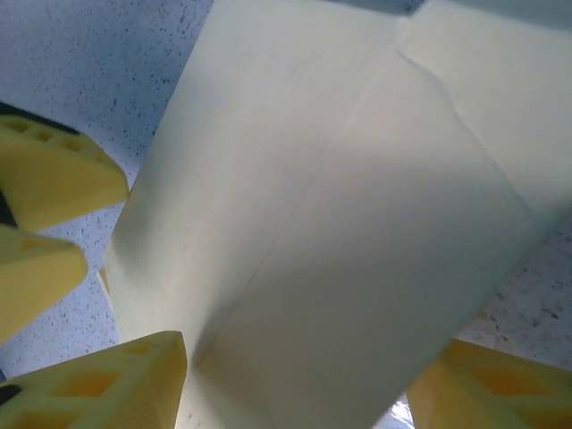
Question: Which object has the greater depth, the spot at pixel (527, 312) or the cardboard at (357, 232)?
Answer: the spot at pixel (527, 312)

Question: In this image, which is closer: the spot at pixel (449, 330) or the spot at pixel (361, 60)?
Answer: the spot at pixel (449, 330)

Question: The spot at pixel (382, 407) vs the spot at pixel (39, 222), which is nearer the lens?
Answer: the spot at pixel (382, 407)

